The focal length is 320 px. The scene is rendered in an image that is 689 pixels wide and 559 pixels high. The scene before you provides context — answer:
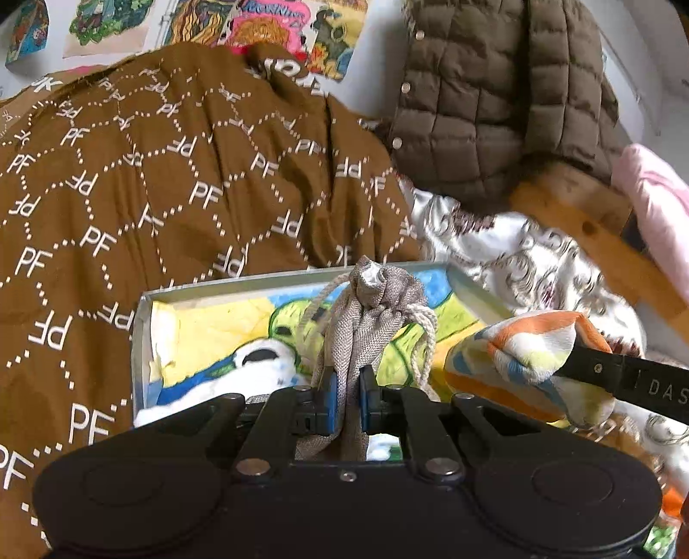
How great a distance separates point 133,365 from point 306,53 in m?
0.85

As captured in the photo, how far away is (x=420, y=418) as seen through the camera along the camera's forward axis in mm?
77

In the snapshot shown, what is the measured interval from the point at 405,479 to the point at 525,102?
680mm

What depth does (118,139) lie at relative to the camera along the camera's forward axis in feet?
0.82

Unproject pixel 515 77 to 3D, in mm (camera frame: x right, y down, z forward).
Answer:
(318, -421, 453)

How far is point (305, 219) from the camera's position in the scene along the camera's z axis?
1.140 feet

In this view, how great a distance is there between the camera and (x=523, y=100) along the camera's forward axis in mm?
478

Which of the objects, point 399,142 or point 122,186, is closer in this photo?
point 122,186

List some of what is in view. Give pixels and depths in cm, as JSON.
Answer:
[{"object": "striped cloth", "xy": [526, 357], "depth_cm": 17.6}, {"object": "shallow box", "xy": [142, 327], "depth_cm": 21.0}, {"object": "wooden rail", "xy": [603, 241], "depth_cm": 38.9}, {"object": "grey woven drawstring pouch", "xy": [366, 318], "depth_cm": 14.5}, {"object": "brown quilted jacket", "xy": [495, 95], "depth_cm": 49.4}]

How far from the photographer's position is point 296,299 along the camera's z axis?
30.6 centimetres

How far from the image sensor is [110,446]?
0.05 metres

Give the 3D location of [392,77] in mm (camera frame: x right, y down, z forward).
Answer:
(125, -647, 791)

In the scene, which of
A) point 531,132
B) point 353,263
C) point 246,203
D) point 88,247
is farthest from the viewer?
point 531,132

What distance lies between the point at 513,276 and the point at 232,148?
1.279ft

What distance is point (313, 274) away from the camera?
1.032ft

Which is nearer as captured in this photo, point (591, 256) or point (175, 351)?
point (175, 351)

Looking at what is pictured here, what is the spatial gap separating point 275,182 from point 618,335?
0.47 metres

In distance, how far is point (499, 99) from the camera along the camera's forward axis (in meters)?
0.50
